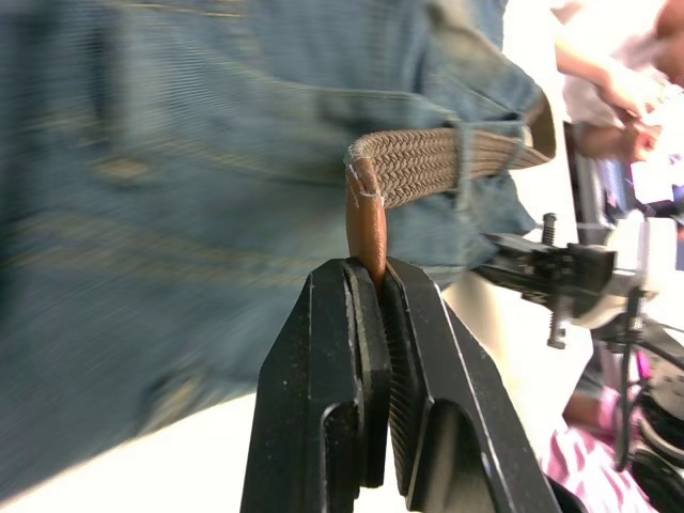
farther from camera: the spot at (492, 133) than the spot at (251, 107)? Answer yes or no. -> Yes
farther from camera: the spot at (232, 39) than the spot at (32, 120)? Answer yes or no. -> Yes
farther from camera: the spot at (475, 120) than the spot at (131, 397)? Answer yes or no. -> Yes
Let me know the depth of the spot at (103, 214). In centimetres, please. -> 12.8
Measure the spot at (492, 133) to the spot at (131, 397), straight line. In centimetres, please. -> 25.0
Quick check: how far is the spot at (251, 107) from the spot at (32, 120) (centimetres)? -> 7.2
